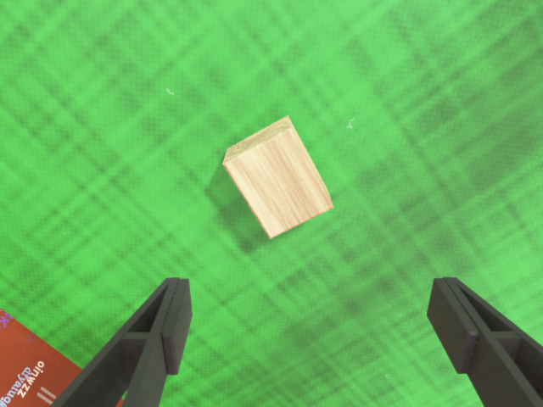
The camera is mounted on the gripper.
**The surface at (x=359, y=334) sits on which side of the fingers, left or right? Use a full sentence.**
To center on the surface at (x=359, y=334), the arm must translate right.

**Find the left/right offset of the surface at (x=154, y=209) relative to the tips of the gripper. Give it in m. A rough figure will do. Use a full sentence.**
For the fingers to line up with the surface at (x=154, y=209), the hand should shift 0.05 metres left.

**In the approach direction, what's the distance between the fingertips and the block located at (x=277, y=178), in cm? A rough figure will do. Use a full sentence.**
The fingertips would draw even with the block located at (x=277, y=178) after a forward move of 4 centimetres.

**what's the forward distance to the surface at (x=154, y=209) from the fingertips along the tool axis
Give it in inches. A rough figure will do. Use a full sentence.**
For the fingertips to be even with the surface at (x=154, y=209), the arm must advance 2 inches.

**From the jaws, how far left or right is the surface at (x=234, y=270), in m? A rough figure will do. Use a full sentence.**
Compared with the fingertips, the surface at (x=234, y=270) sits off to the side by 0.02 metres left.

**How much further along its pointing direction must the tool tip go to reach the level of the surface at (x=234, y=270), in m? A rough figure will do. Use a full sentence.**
The gripper's remaining advance to be level with the surface at (x=234, y=270) is 0.06 metres.

